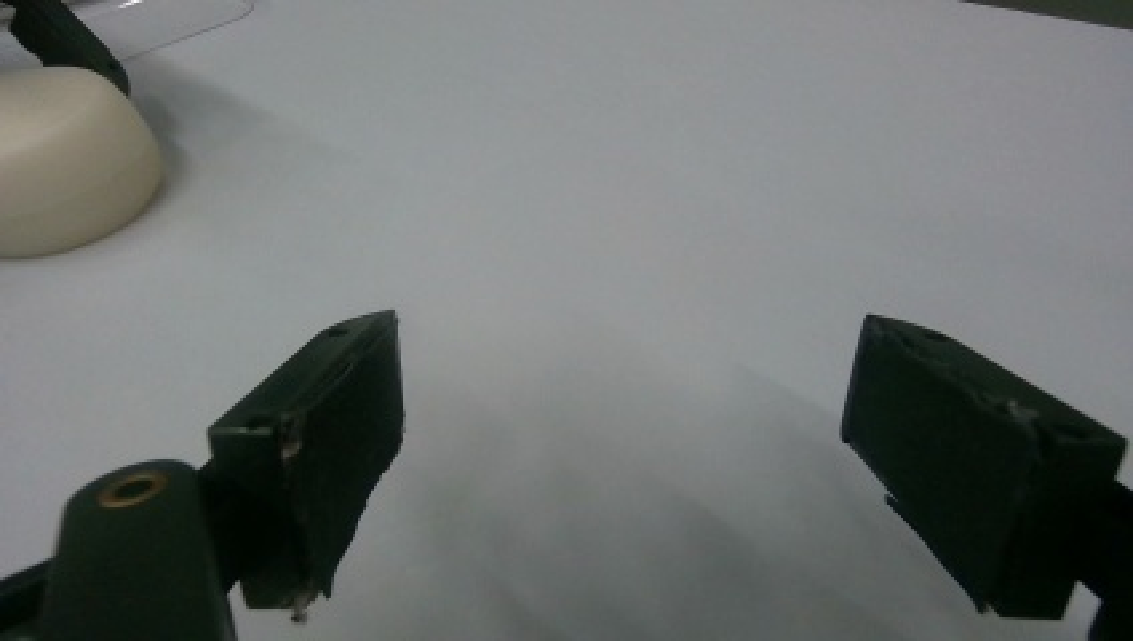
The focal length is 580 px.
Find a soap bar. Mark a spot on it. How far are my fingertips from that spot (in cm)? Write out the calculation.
Where the fingertips would meet: pixel (611, 353), depth ≈ 11.2 cm
Soap bar: pixel (81, 156), depth ≈ 17.3 cm
Ahead = object depth − fingertip depth = 17.3 − 11.2 = 6.1 cm
Right of the fingertips ≈ -15.4 cm
Down from the fingertips ≈ -5.6 cm
Distance = √(ahead² + right² + down²) = √(6.1² + (-15.4)² + (-5.6)²) = 17.5 cm
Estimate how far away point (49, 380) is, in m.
0.151
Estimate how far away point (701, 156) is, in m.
0.217
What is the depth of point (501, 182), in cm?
20.7
